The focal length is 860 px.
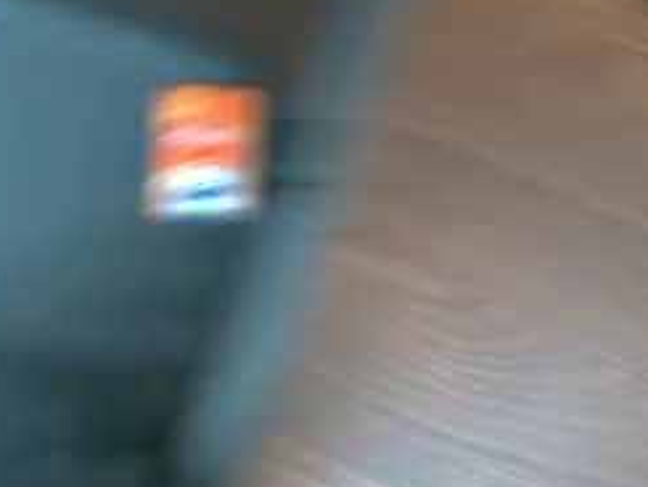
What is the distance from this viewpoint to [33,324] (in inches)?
19.10

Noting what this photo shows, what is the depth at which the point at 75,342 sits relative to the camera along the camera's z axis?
1.588 ft

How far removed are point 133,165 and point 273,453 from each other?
184 mm

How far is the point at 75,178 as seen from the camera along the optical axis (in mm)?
505

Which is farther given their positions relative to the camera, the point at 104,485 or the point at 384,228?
the point at 384,228

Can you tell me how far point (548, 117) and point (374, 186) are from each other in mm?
130

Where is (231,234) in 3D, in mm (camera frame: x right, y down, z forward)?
(-52, -6, 503)

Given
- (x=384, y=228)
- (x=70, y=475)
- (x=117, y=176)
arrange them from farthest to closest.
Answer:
(x=384, y=228), (x=117, y=176), (x=70, y=475)

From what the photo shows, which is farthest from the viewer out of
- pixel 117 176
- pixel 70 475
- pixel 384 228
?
pixel 384 228

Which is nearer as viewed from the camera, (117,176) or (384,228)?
(117,176)

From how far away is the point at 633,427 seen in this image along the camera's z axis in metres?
0.523

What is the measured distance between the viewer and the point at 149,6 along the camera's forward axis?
520 mm

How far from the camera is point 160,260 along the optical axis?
19.58 inches

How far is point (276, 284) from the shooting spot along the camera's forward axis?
0.825 ft

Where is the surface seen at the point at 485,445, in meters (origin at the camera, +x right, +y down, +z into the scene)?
(0.096, 0.118, 0.515)

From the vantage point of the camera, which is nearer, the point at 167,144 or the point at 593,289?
the point at 167,144

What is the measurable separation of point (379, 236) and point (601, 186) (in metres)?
0.154

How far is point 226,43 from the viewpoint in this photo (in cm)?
51.8

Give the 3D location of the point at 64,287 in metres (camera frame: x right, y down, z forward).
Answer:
(-0.142, 0.023, 0.491)

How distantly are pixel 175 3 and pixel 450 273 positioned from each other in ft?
0.772

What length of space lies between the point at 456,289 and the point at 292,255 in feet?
0.973

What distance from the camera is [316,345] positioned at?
20.54 inches

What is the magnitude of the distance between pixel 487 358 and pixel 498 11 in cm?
23.9
